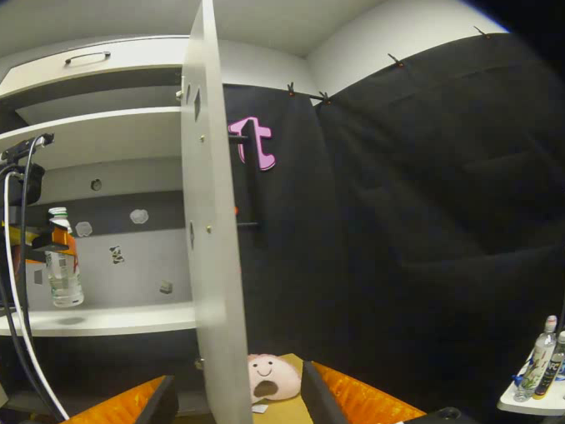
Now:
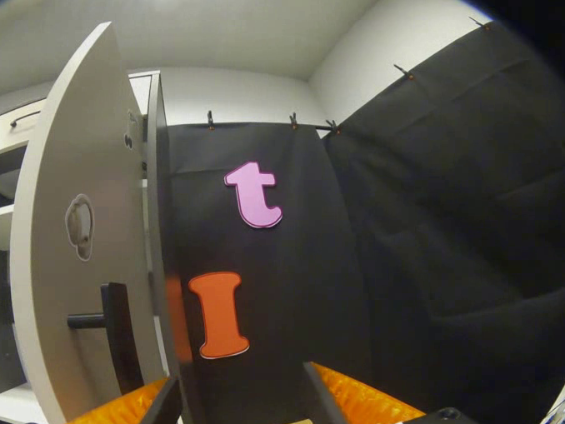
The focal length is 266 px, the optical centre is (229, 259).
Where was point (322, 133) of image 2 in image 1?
[314, 102]
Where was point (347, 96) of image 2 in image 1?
[340, 74]
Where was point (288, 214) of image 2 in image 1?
[280, 162]
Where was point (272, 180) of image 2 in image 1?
[268, 133]
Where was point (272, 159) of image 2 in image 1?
[270, 117]
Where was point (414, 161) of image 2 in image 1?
[394, 130]
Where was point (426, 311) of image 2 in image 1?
[396, 255]
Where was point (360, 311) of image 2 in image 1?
[337, 253]
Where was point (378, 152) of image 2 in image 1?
[363, 120]
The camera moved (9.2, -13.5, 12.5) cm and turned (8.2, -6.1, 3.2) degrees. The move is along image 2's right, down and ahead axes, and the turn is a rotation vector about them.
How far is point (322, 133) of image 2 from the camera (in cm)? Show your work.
In image 1: (314, 102)
Lens distortion: too large to triangulate
Estimated depth ≈ 115.4 cm
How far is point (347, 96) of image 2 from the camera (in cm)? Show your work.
In image 1: (340, 74)
Lens distortion: too large to triangulate
Estimated depth ≈ 133.7 cm
